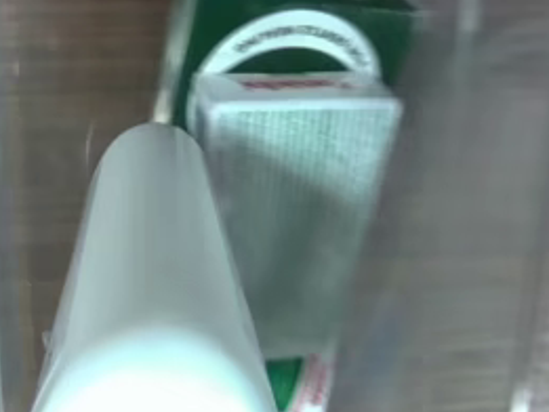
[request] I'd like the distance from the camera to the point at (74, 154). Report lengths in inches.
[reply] About 8.8 in.
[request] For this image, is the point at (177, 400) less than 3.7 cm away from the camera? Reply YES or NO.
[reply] NO.
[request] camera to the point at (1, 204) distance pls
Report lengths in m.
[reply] About 0.220 m.
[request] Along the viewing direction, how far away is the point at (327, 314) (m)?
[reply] About 0.210 m.
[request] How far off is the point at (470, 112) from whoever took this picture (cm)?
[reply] About 26.3 cm.
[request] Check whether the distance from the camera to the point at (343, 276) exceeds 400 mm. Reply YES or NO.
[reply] NO.
